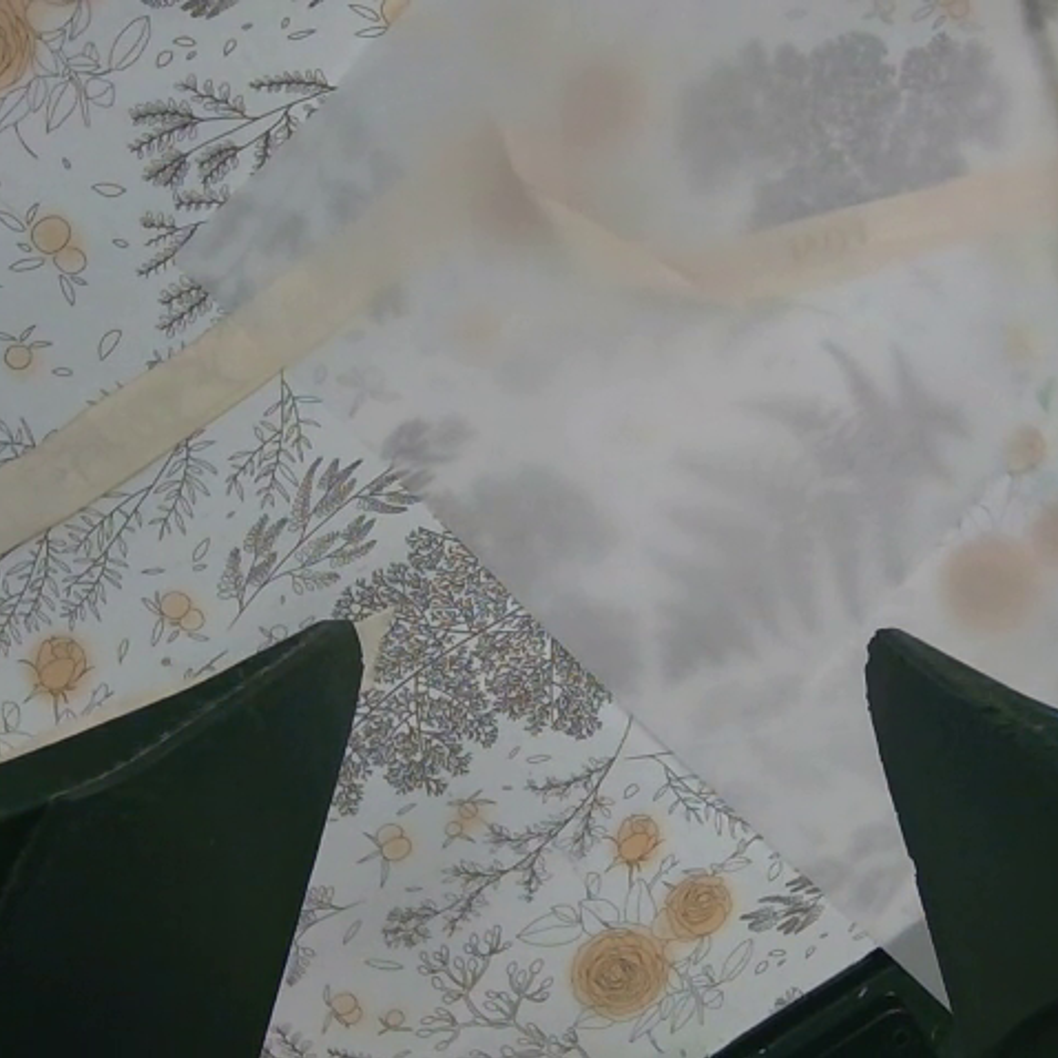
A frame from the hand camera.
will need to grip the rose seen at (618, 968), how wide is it I'd say 4.0cm.
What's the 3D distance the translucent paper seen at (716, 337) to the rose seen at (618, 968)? roughly 25.2cm
